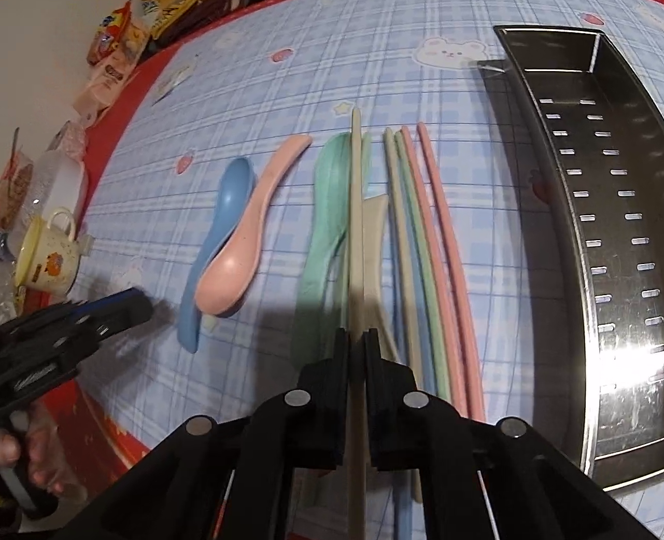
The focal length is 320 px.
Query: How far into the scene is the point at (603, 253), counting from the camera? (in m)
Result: The camera is 0.129 m from the point at (603, 253).
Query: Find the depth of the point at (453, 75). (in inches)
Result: About 8.0 in from the camera.
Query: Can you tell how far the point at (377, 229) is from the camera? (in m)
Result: That's 0.188 m.
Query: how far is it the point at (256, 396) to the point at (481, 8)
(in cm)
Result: I get 40.3 cm.
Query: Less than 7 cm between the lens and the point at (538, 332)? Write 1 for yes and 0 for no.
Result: 0
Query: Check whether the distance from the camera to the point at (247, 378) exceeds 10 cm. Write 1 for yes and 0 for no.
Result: 1
